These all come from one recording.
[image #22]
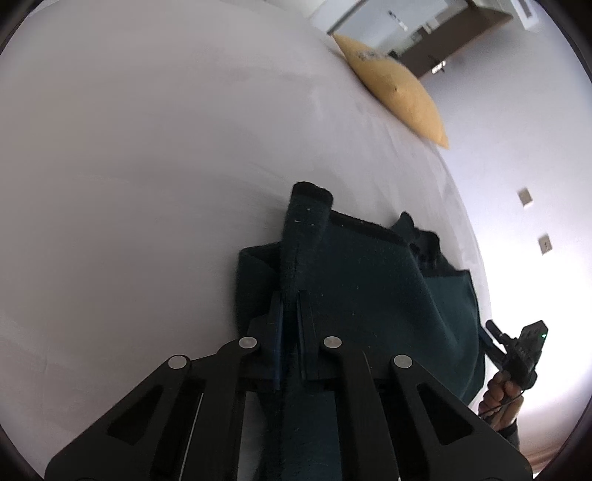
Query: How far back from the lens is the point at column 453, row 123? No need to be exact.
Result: 158 cm
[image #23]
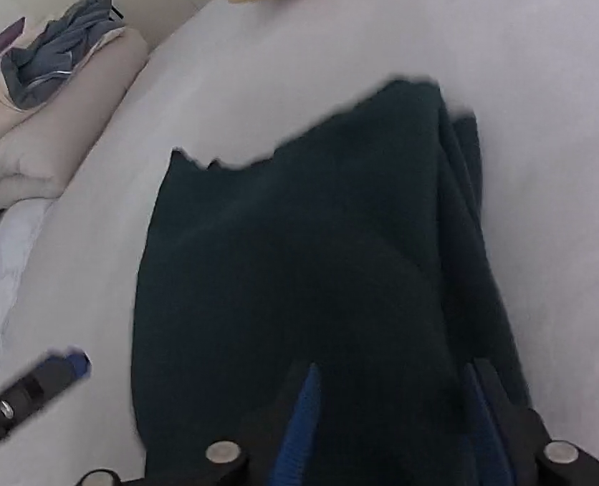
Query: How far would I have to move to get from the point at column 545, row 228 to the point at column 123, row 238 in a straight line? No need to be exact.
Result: 50 cm
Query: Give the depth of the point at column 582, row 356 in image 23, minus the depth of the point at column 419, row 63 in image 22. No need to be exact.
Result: -163 cm
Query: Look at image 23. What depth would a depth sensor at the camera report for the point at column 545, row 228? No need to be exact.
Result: 17 cm
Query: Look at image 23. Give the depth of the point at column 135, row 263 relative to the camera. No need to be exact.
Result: 47 cm
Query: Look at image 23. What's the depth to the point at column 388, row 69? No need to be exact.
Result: 34 cm
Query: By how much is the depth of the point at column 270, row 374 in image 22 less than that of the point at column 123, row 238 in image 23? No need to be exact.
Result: 47 cm
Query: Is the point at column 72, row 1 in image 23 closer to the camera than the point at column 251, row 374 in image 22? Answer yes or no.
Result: No
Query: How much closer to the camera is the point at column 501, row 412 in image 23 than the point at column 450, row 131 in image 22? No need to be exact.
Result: 154 cm
